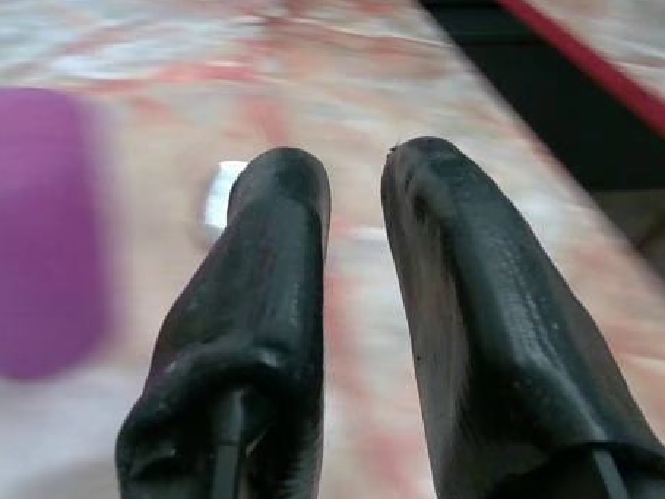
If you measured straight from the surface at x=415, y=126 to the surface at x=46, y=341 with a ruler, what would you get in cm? 23.3
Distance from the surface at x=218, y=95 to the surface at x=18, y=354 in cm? 21.5
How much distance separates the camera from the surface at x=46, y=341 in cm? 17.7
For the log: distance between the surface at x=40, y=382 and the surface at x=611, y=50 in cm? 50.1
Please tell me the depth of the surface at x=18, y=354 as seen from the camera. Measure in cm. 17.9
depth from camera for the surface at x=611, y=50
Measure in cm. 49.1
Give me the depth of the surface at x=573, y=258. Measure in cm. 25.1
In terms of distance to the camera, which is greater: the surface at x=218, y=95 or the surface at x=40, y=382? surface at x=218, y=95
